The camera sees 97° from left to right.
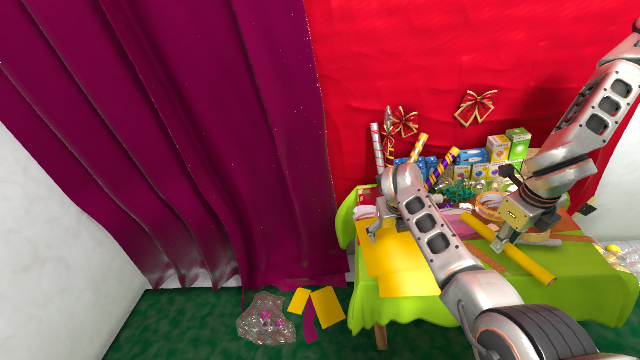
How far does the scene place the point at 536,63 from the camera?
776 millimetres

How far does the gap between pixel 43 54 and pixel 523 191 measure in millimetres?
1227

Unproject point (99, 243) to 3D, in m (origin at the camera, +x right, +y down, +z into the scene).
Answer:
(-0.957, 0.276, 1.236)

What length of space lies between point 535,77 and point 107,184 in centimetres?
137.8

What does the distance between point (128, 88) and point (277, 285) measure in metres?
0.949

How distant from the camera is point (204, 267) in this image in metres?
1.362

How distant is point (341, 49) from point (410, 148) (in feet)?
1.306

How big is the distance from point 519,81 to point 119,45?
1.127 meters

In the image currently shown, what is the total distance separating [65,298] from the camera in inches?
42.62

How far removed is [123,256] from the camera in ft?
4.413

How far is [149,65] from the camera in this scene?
2.580 ft

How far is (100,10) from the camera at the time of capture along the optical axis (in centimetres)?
73.4

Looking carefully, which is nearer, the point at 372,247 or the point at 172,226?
the point at 372,247

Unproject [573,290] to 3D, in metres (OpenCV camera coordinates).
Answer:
(0.596, 0.260, 0.669)

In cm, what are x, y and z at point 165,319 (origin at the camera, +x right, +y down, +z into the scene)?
(-68.6, 61.9, 126.4)

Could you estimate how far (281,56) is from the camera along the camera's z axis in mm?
784

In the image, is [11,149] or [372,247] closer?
[372,247]

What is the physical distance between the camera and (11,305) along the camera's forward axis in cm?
92.4

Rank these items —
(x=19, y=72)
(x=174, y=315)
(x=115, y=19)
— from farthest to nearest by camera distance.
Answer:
(x=174, y=315) > (x=19, y=72) > (x=115, y=19)

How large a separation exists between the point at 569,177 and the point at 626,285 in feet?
1.356

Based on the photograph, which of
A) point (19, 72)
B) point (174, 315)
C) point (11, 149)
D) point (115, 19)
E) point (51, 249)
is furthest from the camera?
point (174, 315)

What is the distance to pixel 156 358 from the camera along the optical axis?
113.1 cm

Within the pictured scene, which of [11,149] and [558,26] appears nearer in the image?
[558,26]
